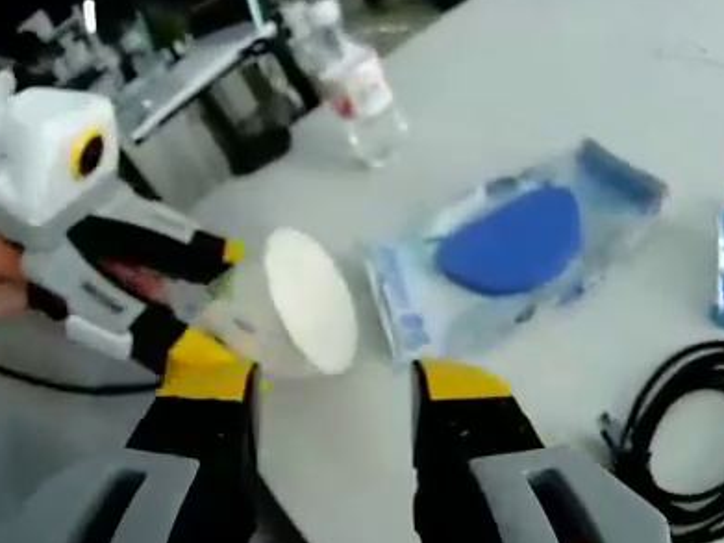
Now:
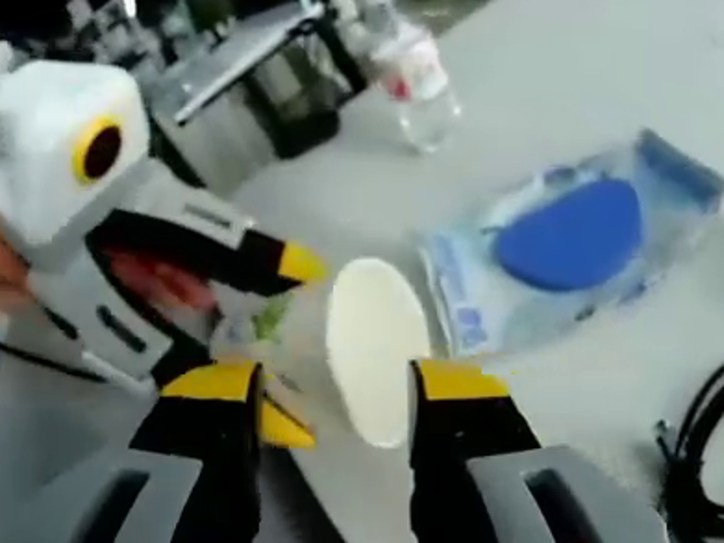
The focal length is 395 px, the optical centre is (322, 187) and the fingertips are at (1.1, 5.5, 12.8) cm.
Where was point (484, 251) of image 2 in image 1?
[427, 260]
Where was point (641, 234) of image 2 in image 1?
[580, 238]
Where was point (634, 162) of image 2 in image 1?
[574, 170]
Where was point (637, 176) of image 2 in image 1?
[578, 184]
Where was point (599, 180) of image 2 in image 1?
[540, 189]
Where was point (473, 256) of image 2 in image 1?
[416, 266]
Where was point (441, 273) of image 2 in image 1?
[384, 280]
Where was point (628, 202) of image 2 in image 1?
[568, 209]
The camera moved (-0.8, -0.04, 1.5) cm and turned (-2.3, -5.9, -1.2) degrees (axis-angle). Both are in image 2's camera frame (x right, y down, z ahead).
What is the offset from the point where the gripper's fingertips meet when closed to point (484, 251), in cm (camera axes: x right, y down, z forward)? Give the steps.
Match in image 1: (427, 260)
Lens distortion: too large to triangulate
Estimated depth ~ 25.2 cm
Right of the camera ~ 11.1 cm
Down from the camera ~ 4.4 cm
From the fingertips = (right, down, depth) - fingertips = (11.1, 4.4, 25.2) - (1.1, 5.5, 12.8) = (10.0, -1.1, 12.4) cm
Is that point where the fingertips would close? no
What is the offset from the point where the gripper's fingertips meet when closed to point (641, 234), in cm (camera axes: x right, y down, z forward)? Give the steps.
Match in image 1: (580, 238)
Lens distortion: too large to triangulate
Estimated depth ~ 18.4 cm
Right of the camera ~ 19.8 cm
Down from the camera ~ 2.9 cm
From the fingertips = (right, down, depth) - fingertips = (19.8, 2.9, 18.4) - (1.1, 5.5, 12.8) = (18.7, -2.6, 5.6) cm
Is that point where the fingertips would close? no
